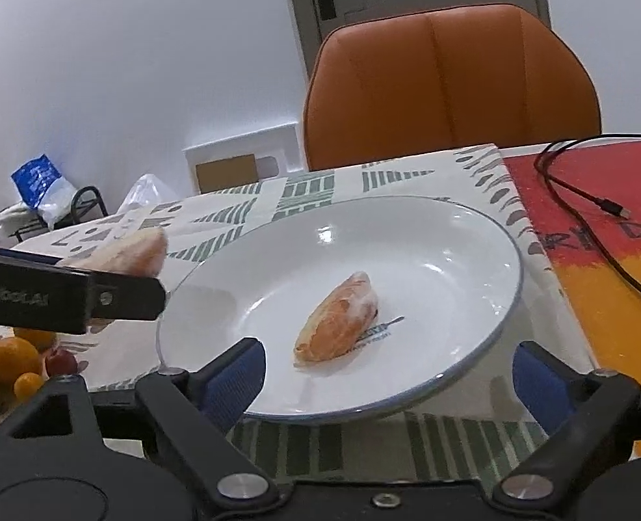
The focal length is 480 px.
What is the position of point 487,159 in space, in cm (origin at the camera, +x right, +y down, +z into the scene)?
(15.8, -9.6, 43.6)

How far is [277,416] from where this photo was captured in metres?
0.19

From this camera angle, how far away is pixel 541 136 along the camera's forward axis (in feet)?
2.33

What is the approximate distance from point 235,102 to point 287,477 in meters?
1.69

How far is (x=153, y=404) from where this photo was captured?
82 millimetres

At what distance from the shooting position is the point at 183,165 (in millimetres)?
1859

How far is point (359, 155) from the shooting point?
0.72 m

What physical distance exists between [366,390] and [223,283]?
0.13 metres

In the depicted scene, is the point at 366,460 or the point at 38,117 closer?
the point at 366,460

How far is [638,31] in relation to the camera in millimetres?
870

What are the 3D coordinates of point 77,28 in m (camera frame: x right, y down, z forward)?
(-1.013, -0.897, 1.623)

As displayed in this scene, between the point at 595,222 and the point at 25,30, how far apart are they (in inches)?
86.75

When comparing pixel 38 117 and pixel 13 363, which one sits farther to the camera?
pixel 38 117

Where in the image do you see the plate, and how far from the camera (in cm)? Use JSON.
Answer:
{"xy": [438, 250], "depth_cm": 29.9}

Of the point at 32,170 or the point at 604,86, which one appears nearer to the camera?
the point at 604,86

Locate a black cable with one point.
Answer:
[610,207]

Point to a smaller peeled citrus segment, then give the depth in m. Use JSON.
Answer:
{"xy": [337, 319], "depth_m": 0.262}

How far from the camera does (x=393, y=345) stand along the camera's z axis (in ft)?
0.85

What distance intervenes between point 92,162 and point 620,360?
2.08 m

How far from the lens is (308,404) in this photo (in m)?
0.23
